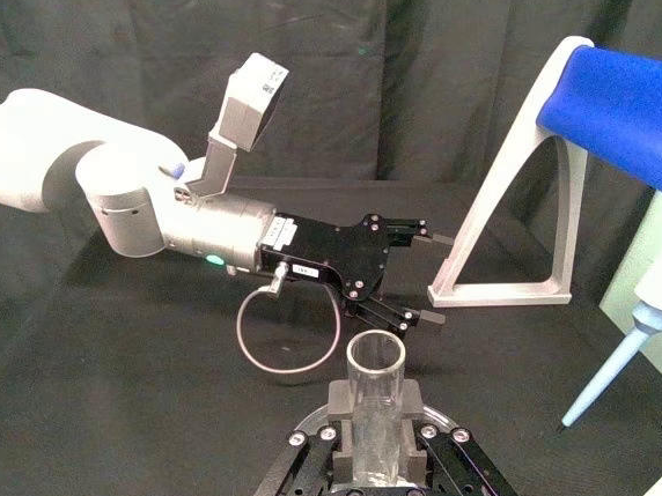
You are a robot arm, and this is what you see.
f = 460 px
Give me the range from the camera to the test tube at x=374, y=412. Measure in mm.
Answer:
132
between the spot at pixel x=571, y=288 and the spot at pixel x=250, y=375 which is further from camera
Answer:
spot at pixel x=571, y=288
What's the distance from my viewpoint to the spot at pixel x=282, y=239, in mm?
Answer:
359
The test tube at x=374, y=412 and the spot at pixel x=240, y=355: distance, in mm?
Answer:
304
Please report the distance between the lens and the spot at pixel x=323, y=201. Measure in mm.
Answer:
726
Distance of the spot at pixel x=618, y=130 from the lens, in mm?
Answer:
312
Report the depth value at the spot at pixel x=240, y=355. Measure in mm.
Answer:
417
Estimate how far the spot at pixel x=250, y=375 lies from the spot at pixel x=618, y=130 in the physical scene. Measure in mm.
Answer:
343
